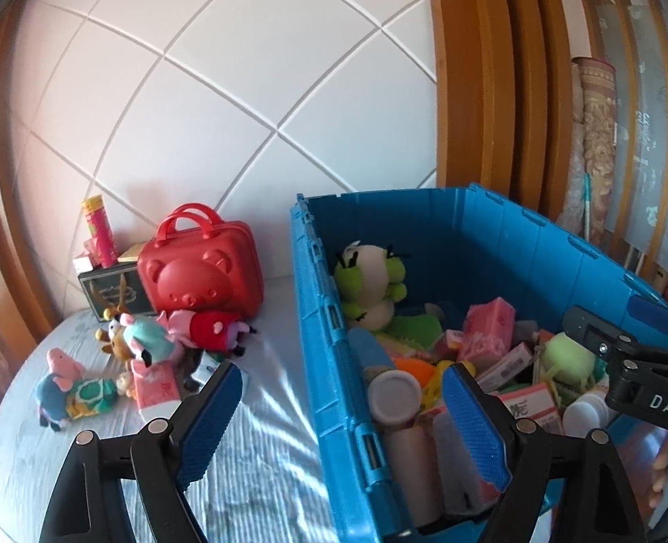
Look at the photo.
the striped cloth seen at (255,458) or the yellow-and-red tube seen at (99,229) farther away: The yellow-and-red tube
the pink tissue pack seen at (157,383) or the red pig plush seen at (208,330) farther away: The red pig plush
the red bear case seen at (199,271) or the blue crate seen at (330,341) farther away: The red bear case
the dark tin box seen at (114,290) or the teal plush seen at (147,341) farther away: The dark tin box
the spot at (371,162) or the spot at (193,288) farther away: The spot at (371,162)
